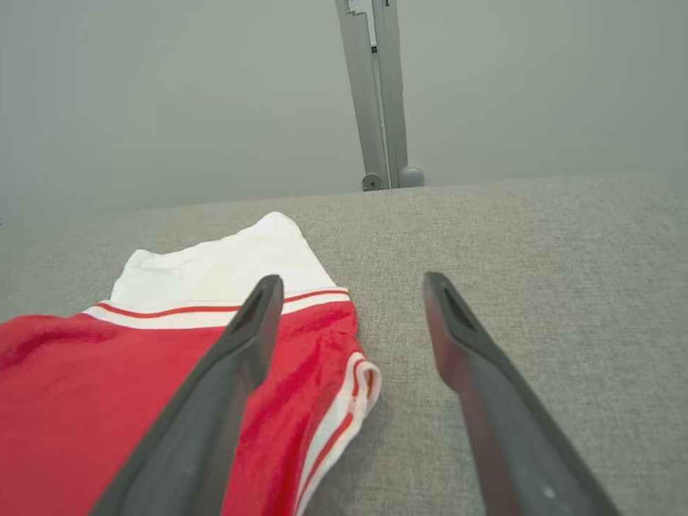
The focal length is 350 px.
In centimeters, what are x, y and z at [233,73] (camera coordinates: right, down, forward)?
(-16.9, -28.1, 52.8)

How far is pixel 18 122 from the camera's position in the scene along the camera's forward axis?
64.0cm

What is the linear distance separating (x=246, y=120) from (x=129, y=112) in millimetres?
212

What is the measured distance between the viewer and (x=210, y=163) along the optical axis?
25.05 inches

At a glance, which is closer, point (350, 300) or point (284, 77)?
point (350, 300)

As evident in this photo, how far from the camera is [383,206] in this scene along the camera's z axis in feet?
0.944

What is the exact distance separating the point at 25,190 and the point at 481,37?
0.953 meters

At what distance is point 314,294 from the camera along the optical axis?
0.196m

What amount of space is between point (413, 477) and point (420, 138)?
50.9 cm

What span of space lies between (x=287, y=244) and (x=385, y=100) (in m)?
0.369

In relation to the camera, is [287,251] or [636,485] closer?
[636,485]

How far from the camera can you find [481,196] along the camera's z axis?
0.278 metres

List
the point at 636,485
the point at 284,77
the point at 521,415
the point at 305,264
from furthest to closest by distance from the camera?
the point at 284,77
the point at 305,264
the point at 636,485
the point at 521,415

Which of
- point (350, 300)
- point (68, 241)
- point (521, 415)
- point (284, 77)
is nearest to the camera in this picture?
point (521, 415)

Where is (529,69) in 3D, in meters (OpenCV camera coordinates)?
(0.247, -0.250, 0.463)

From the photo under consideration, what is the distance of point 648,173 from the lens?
10.57 inches

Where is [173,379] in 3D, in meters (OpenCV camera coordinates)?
(-0.082, 0.058, 0.166)

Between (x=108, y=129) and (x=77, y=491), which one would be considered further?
(x=108, y=129)

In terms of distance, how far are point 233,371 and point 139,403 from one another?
0.386 ft

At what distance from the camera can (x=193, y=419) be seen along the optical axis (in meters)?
0.063

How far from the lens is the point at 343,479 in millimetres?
131

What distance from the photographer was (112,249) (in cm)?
30.5

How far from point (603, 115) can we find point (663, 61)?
0.086 meters
